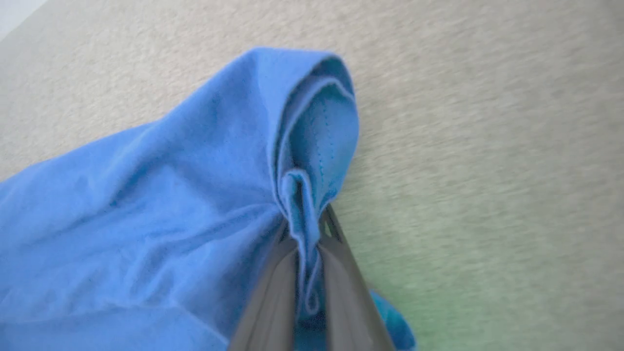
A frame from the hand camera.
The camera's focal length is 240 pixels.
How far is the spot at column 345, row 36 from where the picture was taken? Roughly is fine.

11 cm

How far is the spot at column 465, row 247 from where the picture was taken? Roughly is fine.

9 cm

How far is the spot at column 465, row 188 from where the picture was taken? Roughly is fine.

9 cm

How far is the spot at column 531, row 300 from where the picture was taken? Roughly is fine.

8 cm

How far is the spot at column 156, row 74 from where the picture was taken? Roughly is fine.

14 cm

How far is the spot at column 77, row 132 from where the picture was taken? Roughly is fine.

15 cm

